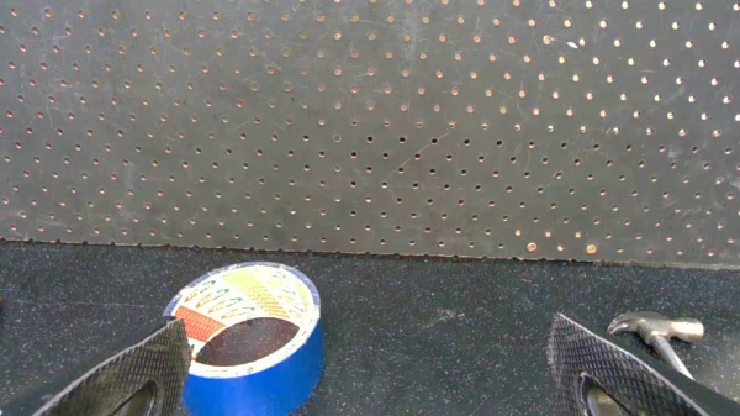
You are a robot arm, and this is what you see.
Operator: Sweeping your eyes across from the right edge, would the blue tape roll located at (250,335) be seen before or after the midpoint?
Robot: after
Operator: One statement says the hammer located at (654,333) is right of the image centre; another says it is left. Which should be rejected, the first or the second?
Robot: the second
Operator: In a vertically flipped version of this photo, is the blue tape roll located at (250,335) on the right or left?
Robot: left
